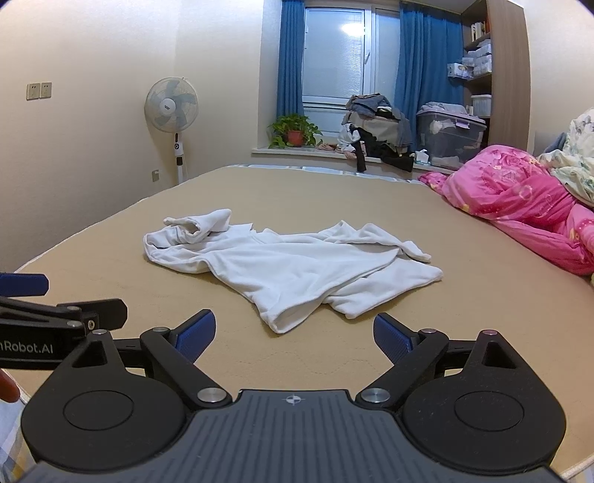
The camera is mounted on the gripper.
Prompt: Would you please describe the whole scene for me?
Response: A robot gripper with black and blue parts faces a broad tan surface in a light-walled room, with a crumpled white cloth lying in the middle. A fan stands by the wall on the left, and bright pink bedding is bunched up on the right. At the back, a window with blue curtains has a plant, some clothes and a storage bin near its sill, beside a shelving unit.

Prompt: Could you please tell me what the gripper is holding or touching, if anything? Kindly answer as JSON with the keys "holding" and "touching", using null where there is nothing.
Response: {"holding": null, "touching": null}

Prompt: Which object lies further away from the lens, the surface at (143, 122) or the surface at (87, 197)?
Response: The surface at (143, 122) lies farther out.

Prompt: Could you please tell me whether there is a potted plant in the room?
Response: Yes, there is a potted plant in the room.

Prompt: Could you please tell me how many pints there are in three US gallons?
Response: There are 24 US pints in three US gallons.

